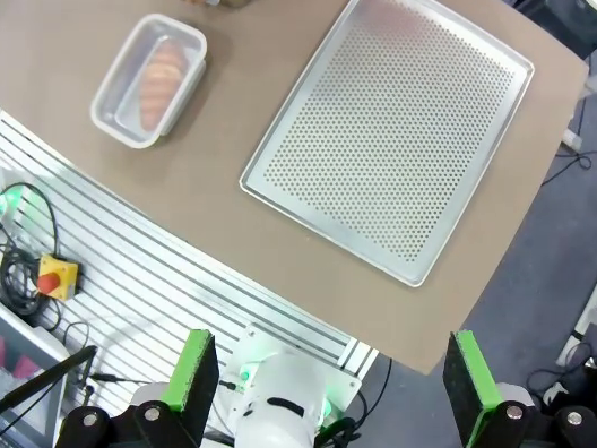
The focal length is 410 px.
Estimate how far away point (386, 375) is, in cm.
147.5
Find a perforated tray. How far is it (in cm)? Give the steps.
Position in the image: (373, 155)
Opposite edges: (302, 73), (480, 177)
Span in pixels = √((480 − 302)² + (177 − 73)²) = 206 px
True span ≈ 30.8 cm
Distance = focal length × true span ÷ span in pixels = 410 × 30.8 ÷ 206 = 61.3 cm
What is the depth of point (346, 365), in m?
0.742
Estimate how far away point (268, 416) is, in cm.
51.8
